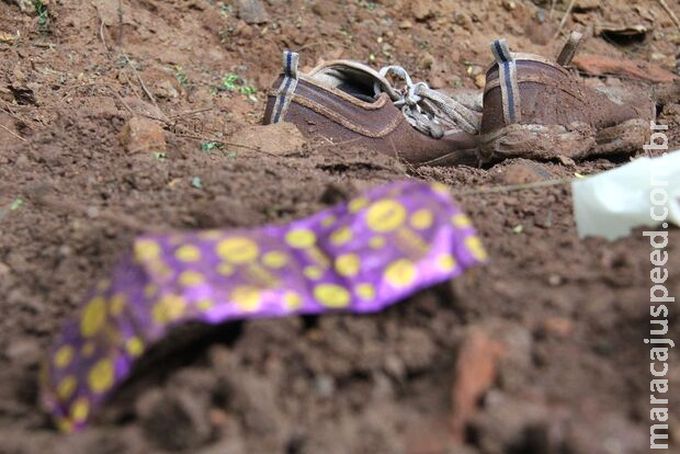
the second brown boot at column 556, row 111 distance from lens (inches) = 40.4
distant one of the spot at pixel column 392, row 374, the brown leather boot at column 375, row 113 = brown leather boot at column 375, row 113
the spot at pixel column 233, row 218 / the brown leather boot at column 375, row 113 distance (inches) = 13.6
